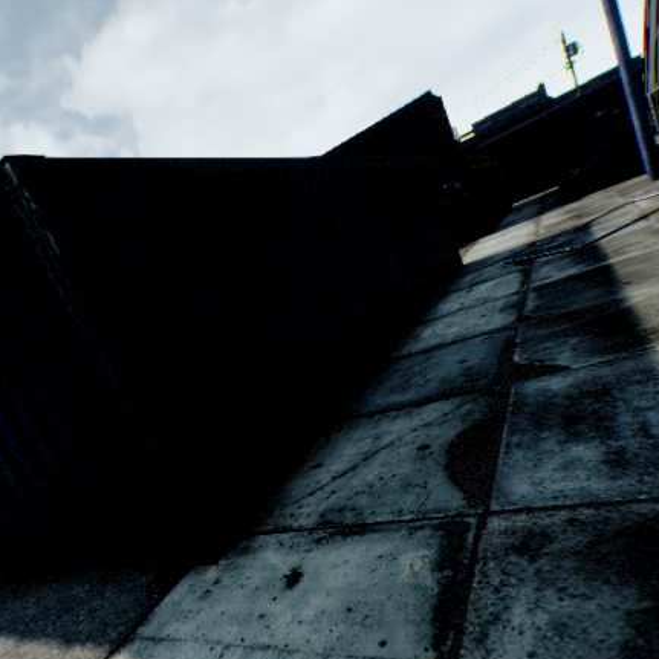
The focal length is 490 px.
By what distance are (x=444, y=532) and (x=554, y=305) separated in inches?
180

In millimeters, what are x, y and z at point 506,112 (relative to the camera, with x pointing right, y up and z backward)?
(18945, 23473, -60522)

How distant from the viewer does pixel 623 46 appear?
46.4ft

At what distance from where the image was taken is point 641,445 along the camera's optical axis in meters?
2.95

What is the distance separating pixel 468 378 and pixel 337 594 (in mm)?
3053

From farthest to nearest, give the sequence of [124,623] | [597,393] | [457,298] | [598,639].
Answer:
[457,298] > [597,393] > [124,623] > [598,639]

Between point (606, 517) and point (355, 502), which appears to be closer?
point (606, 517)

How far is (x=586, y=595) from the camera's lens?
2.04m

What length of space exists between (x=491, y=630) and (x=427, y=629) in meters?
0.27

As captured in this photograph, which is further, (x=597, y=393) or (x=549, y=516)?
(x=597, y=393)

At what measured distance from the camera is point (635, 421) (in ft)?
10.6

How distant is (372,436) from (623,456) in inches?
82.5

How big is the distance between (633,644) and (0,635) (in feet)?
14.0

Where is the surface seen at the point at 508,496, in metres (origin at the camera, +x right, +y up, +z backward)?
(1.02, -0.98, -2.90)

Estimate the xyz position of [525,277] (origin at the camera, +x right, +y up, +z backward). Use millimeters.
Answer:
(3247, 816, -9006)

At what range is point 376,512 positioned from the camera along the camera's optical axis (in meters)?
3.22

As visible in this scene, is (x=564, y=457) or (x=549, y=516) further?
(x=564, y=457)

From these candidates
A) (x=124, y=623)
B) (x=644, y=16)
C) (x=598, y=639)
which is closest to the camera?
(x=598, y=639)

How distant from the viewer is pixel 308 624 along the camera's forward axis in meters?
2.38

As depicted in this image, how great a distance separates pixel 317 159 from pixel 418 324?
3214 mm

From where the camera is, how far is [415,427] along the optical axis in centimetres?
441

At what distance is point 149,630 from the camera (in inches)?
109

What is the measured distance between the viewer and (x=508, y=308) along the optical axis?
7.36 metres
